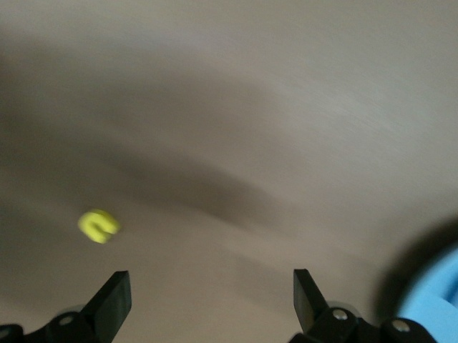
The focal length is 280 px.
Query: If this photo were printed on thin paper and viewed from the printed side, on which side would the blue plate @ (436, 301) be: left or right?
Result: right
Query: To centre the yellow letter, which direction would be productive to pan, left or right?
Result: left
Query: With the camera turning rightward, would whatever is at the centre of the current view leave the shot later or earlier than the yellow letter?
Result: later
